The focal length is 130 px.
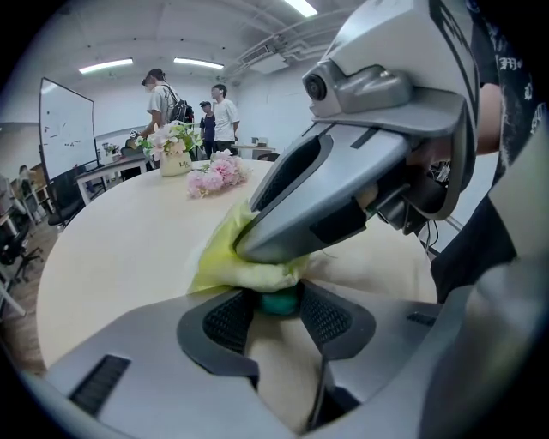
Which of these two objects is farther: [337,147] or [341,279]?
[341,279]

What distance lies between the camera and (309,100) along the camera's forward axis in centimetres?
231.3

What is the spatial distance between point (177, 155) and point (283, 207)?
0.50 meters

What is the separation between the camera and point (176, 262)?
121 mm

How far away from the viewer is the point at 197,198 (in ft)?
0.83

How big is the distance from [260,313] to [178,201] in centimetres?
26.1

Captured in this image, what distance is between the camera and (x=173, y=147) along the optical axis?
13.42 inches

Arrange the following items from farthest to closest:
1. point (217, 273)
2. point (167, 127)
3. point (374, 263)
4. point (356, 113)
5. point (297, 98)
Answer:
point (297, 98) > point (167, 127) > point (374, 263) > point (217, 273) > point (356, 113)

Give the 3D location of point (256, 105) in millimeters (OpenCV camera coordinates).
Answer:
(-534, -3584, 3334)

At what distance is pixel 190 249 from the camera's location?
139 millimetres

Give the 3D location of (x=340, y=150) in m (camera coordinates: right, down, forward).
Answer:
(0.037, -0.038, 0.063)

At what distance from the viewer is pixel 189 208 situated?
217 millimetres

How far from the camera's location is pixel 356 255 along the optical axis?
0.16m

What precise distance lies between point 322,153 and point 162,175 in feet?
1.83

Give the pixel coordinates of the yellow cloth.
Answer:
[225,258]

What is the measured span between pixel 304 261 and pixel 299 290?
36 mm

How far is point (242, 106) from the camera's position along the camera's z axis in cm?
377.2

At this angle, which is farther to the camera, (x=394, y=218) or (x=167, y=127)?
(x=167, y=127)
